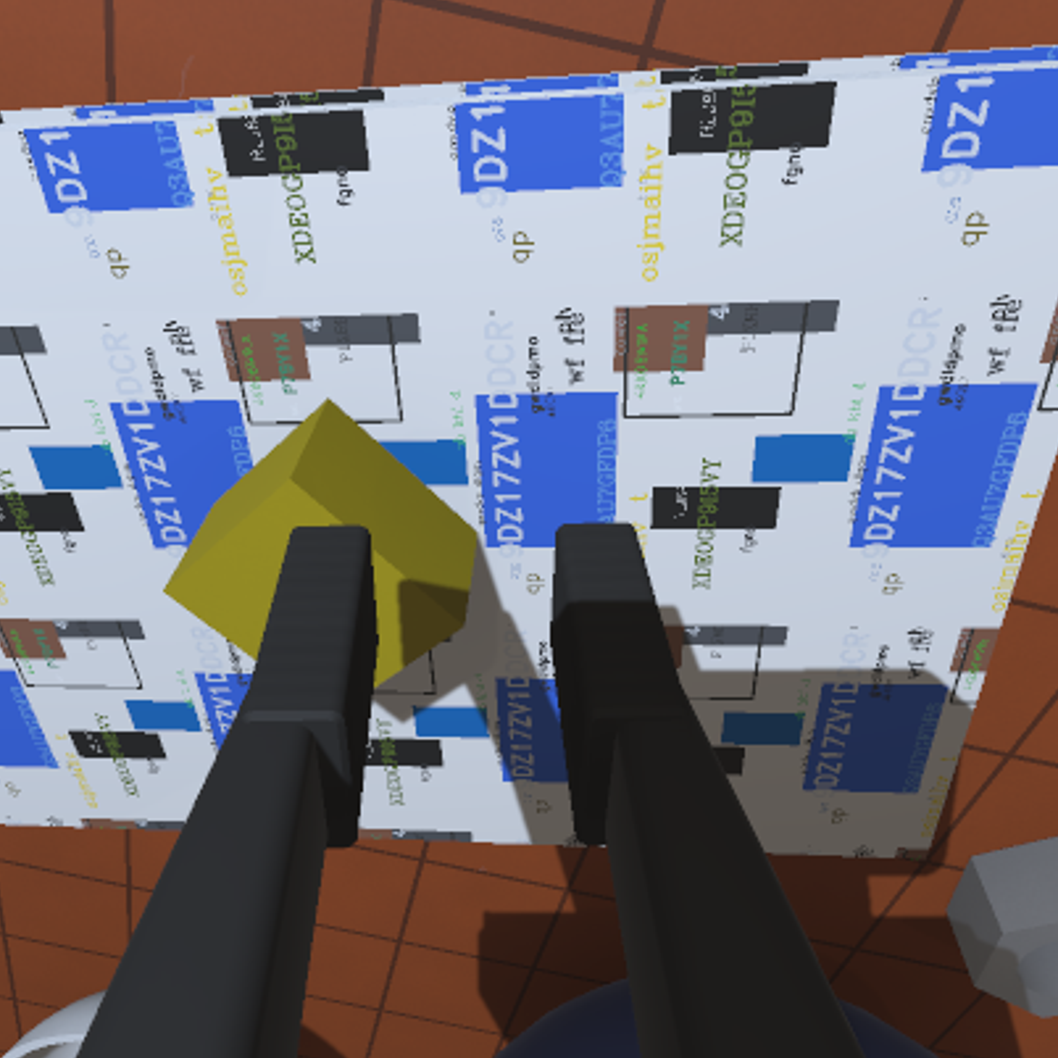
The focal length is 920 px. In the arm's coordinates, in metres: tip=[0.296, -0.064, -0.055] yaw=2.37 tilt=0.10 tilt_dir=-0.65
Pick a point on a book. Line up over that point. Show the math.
Book: pixel (488, 332)
Going straight down, the gripper lands at: (491, 403)
Gap right in the picture ≈ -0.001 m
Gap up in the picture ≈ 0.011 m
Picture right, in the arm's axes = (cos(yaw), sin(yaw)) = (cos(2.37), sin(2.37)) = (-0.717, 0.697)
Picture up, in the arm's axes = (-sin(yaw), cos(yaw)) = (-0.697, -0.717)
Move = gap right * picture right + gap up * picture up = -0.001 * (-0.717, 0.697) + 0.011 * (-0.697, -0.717) = (-0.007, -0.009) m
Goal = tip + move = (0.296, -0.064) + (-0.007, -0.009) = (0.289, -0.073) m
Length of the move = sqrt((-0.007)^2 + (-0.009)^2) = 0.011 m
Lined up before the move (within 0.02 m)? 0.011 < 0.02, so yes
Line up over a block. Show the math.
Block: pixel (332, 490)
Going straight down, the gripper lands at: (491, 403)
Gap right in the picture ≈ -0.018 m
Gap up in the picture ≈ -0.004 m
Picture right, in the arm's axes = (cos(yaw), sin(yaw)) = (cos(2.37), sin(2.37)) = (-0.717, 0.697)
Picture up, in the arm's axes = (-sin(yaw), cos(yaw)) = (-0.697, -0.717)
Move = gap right * picture right + gap up * picture up = -0.018 * (-0.717, 0.697) + (-0.004) * (-0.697, -0.717) = (0.016, -0.010) m
Goal = tip + move = (0.296, -0.064) + (0.016, -0.010) = (0.312, -0.074) m
Length of the move = sqrt(0.016^2 + (-0.010)^2) = 0.019 m
Lined up before the move (within 0.02 m)? 0.019 < 0.02, so yes
